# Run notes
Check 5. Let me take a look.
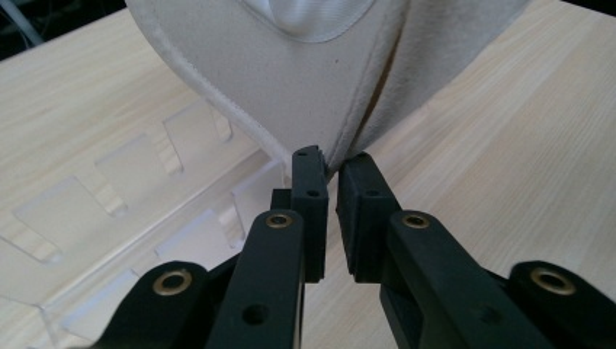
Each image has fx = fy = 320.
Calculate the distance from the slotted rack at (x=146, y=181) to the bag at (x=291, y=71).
As the crow flies, the slotted rack at (x=146, y=181) to the bag at (x=291, y=71) is 4.2 inches.
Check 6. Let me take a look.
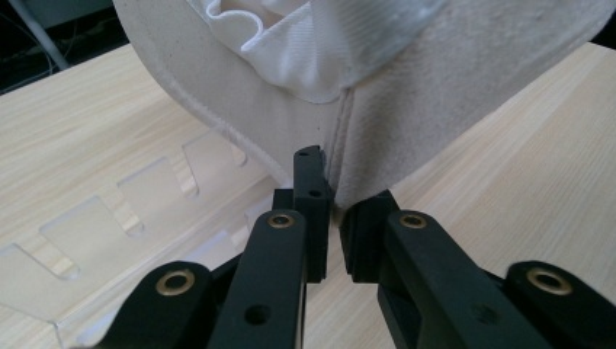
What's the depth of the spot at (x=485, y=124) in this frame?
Measured from the camera, the spot at (x=485, y=124) is 10.7 inches away.
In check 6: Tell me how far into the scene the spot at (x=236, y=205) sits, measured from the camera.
The z-distance from the camera to the spot at (x=236, y=205) is 9.0 inches.
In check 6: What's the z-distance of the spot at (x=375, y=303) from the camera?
The depth of the spot at (x=375, y=303) is 7.3 inches.
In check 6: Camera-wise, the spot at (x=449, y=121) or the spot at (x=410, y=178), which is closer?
Between the spot at (x=449, y=121) and the spot at (x=410, y=178), the one more in the foreground is the spot at (x=449, y=121).
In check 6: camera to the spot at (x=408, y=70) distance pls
The image puts the spot at (x=408, y=70) at a depth of 2.8 inches.
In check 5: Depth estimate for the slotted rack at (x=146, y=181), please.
The image puts the slotted rack at (x=146, y=181) at a depth of 7.2 inches.
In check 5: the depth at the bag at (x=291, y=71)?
The estimated depth of the bag at (x=291, y=71) from the camera is 6.0 inches.
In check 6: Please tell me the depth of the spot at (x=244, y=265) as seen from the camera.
The camera is separated from the spot at (x=244, y=265) by 2.5 inches.
